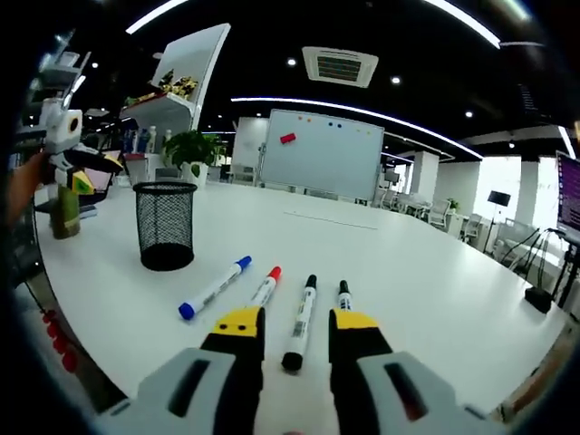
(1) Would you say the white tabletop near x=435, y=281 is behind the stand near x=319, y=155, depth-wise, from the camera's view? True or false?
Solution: false
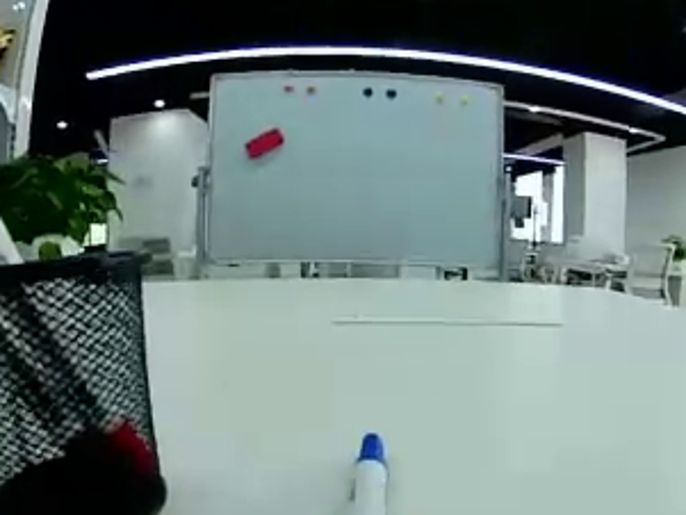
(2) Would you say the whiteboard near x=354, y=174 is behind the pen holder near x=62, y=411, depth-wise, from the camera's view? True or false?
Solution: true
